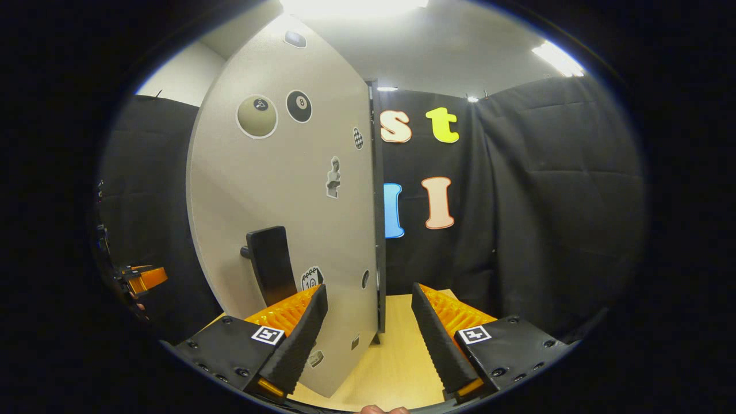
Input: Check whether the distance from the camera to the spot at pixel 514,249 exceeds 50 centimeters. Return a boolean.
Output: false
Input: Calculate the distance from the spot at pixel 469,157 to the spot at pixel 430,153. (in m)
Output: about 0.095 meters
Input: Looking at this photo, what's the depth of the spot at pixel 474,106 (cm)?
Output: about 34.0 centimeters
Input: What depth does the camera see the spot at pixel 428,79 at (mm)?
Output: about 350 millimeters
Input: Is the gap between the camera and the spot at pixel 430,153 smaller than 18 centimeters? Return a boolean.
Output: false
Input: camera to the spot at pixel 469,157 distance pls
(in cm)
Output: about 35.3 centimeters
